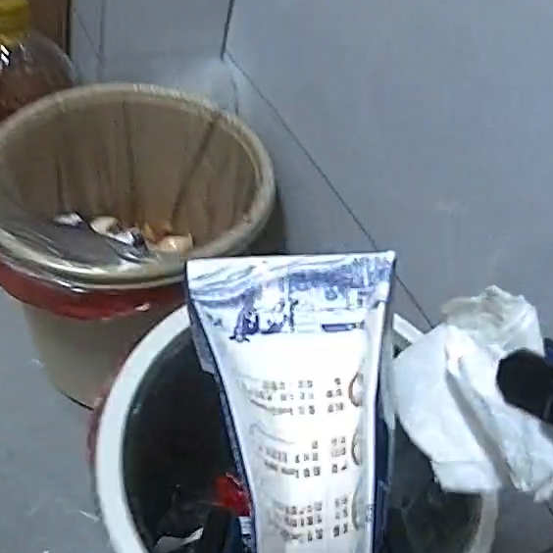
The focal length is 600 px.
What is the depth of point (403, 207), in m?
0.43
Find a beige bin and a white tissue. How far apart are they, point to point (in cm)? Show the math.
Beige bin: pixel (130, 152), depth ~ 60.0 cm
White tissue: pixel (485, 444), depth ~ 19.7 cm
Gap across the image ~ 35.9 cm
Depth gap = 60.0 - 19.7 = 40.3 cm
Distance = sqrt(gap across the image**2 + depth gap**2) = sqrt(35.9**2 + 40.3**2) = 54.0 cm
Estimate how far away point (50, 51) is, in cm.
58.4
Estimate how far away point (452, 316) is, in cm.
20.1
